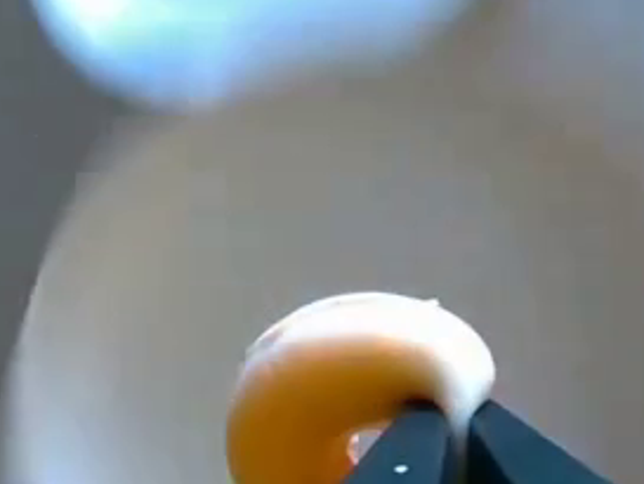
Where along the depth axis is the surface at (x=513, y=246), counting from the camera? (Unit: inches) 8.7 in.
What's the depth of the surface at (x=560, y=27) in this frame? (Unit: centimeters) 26.1 cm.
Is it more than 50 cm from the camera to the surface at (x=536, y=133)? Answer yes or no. No.
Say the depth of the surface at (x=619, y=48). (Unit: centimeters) 25.0 cm.
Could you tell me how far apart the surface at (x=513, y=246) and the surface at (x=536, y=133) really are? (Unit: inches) 1.8 in.
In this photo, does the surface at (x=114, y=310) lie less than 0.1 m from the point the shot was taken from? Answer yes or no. No.
